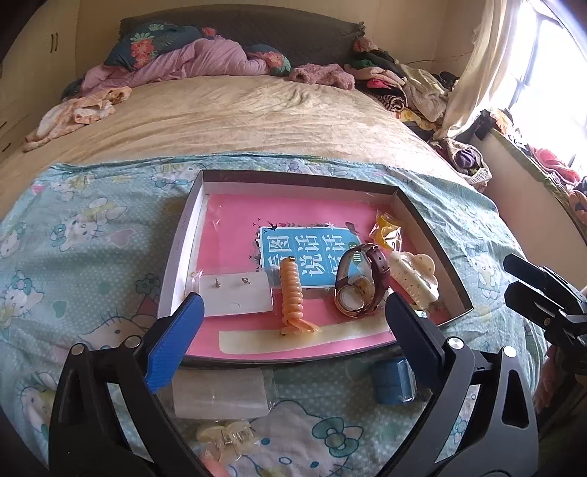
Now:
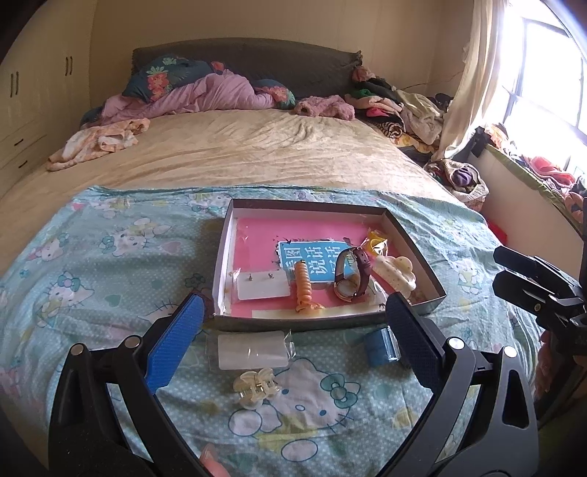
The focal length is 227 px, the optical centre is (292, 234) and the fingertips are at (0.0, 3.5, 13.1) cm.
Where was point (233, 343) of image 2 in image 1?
[192, 383]
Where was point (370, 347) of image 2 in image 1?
[380, 382]
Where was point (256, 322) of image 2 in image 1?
[224, 357]
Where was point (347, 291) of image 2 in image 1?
[351, 301]
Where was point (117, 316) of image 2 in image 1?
[59, 333]
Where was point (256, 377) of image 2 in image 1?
[224, 432]
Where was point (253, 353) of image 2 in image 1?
[219, 398]
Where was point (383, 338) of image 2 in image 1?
[399, 375]
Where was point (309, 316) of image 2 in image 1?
[299, 342]
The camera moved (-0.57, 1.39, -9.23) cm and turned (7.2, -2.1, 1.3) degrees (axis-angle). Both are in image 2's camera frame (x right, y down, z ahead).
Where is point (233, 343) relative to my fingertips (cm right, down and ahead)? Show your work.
In image 1: (192, 383)
Lens distortion: too large to triangulate
Depth: about 20.5 cm
Right of the camera: about -6.1 cm
Down from the camera: about 11.1 cm
From the fingertips = (right, down, depth) - fingertips = (-6.1, 11.1, 20.5) - (0.0, 3.5, 13.1) = (-6.1, 7.6, 7.4) cm
Would closing now pinch that exact spot? no
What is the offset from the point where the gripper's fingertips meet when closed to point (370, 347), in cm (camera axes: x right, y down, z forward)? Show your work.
In image 1: (380, 382)
Lens distortion: too large to triangulate
Depth: about 22.7 cm
Right of the camera: about 9.0 cm
Down from the camera: about 13.1 cm
From the fingertips = (right, down, depth) - fingertips = (9.0, 13.1, 22.7) - (0.0, 3.5, 13.1) = (9.0, 9.6, 9.6) cm
Would closing now pinch that exact spot? no
